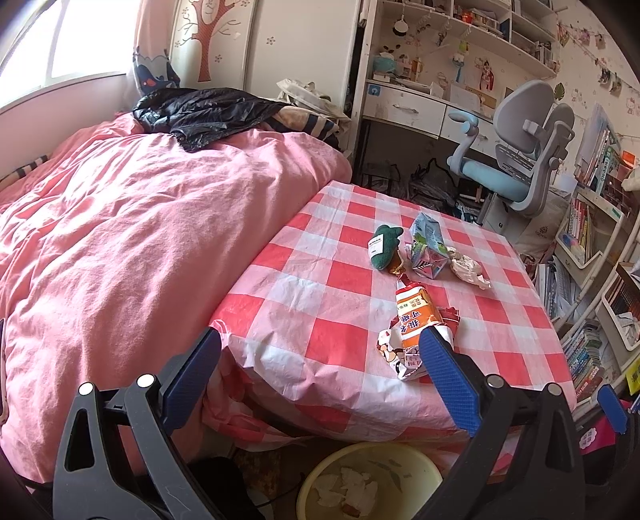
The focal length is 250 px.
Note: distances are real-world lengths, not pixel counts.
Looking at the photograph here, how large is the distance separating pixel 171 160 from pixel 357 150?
1.11 m

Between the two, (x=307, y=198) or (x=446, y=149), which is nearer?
(x=307, y=198)

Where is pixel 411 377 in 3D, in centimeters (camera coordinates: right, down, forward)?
(8.4, 10.5, 19.4)

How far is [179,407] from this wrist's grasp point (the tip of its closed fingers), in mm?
84

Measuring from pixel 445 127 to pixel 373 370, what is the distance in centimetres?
125.1

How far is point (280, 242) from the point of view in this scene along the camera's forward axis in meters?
0.35

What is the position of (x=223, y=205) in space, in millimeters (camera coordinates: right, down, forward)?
(-137, -78, 332)

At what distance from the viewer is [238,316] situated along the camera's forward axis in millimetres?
230

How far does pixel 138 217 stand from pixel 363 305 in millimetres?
311

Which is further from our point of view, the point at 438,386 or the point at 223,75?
the point at 223,75

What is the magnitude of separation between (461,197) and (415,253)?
146.5 centimetres

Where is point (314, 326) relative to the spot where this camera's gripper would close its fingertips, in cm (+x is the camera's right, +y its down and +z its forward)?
(-0.4, 3.1, 10.8)

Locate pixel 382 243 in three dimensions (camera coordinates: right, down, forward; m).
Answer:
(0.089, -0.023, 0.334)

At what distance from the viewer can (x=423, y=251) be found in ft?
1.07

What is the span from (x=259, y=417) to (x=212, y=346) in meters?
0.25

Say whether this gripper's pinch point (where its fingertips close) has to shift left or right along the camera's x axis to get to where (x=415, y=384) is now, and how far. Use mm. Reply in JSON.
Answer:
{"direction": "right", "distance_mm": 91}

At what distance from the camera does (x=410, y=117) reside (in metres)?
1.02

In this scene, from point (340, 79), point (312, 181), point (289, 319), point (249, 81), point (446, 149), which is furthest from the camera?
point (446, 149)

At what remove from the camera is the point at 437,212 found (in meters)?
0.55

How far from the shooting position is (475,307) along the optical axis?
0.30 metres

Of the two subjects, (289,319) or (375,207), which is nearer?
(289,319)

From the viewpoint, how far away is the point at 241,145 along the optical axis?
57.7cm

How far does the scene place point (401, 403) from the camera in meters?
0.18

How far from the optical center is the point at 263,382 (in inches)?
8.48

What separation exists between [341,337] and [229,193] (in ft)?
0.88

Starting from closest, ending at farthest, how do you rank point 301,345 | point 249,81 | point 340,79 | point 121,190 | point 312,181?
point 301,345 → point 121,190 → point 312,181 → point 340,79 → point 249,81

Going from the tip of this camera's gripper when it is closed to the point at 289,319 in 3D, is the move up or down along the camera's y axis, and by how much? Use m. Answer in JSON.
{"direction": "down", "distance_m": 0.024}
